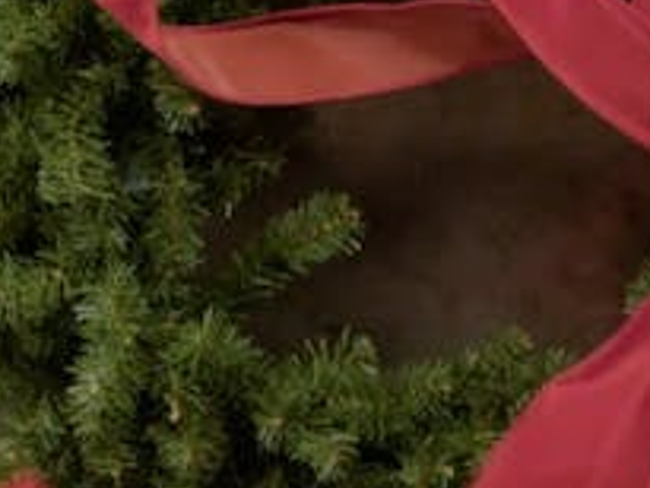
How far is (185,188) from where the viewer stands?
1255mm

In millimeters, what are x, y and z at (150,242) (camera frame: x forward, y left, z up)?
(1248, 114, 1)

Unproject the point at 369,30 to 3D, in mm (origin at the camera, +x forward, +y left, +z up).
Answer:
(1215, -29, 137)

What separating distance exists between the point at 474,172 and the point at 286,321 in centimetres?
18

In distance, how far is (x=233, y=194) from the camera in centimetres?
130

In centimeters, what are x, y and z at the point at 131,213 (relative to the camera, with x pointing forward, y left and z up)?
(125, 13, 2)

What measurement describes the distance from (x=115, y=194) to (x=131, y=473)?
182mm

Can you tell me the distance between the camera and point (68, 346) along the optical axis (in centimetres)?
126

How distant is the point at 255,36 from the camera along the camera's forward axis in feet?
3.91

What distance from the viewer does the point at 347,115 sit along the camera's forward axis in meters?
1.43

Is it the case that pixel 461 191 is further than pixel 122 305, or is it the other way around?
pixel 461 191

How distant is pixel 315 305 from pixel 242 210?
90 millimetres

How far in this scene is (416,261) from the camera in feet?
4.69

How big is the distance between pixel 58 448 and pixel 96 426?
0.22 ft

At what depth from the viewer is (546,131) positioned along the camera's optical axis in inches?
56.0

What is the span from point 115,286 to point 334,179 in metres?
0.27

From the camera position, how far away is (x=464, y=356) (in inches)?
50.4

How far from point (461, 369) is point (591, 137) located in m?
0.27

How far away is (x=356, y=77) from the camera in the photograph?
1.20 m

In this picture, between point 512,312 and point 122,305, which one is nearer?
point 122,305
